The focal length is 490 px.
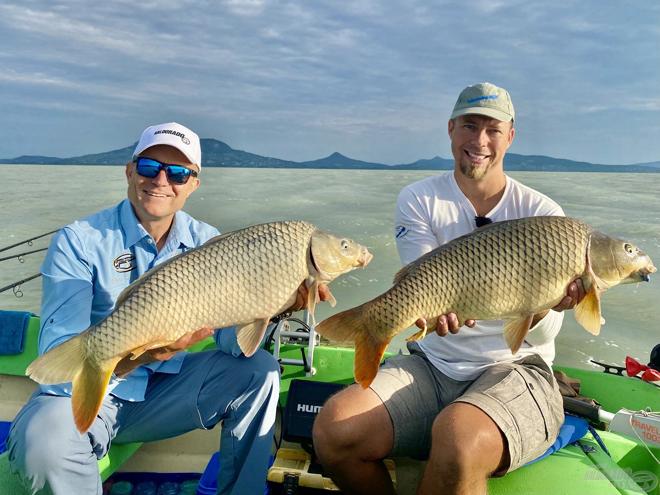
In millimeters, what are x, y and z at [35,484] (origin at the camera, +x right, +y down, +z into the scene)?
(-1102, 888, 1851)

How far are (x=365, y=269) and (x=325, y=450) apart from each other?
9.90 meters

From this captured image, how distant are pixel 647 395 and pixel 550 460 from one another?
99 centimetres

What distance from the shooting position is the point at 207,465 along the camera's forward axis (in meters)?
2.66

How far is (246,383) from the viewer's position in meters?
2.30

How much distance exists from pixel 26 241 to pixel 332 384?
4746 millimetres

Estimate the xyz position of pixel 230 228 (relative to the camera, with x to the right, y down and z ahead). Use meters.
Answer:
(-3.01, -0.57, 14.89)

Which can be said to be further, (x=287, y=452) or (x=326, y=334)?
(x=287, y=452)

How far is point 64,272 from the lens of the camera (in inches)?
83.6

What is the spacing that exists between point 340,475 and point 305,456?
0.38 meters

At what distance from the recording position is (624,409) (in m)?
2.34

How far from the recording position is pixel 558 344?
27.1 feet

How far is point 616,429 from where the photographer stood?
225cm

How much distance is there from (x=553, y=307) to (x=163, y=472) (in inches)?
88.1

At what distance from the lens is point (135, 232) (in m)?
2.34

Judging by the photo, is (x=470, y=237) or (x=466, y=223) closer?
(x=470, y=237)

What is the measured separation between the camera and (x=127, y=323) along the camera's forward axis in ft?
5.89

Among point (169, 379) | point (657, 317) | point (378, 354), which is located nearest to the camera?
point (378, 354)

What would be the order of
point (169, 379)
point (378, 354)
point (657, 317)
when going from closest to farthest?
point (378, 354) → point (169, 379) → point (657, 317)

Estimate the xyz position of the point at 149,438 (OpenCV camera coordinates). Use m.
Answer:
(-0.84, 0.89, 2.31)

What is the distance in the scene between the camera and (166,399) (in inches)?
89.0

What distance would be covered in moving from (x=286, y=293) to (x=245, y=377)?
591mm
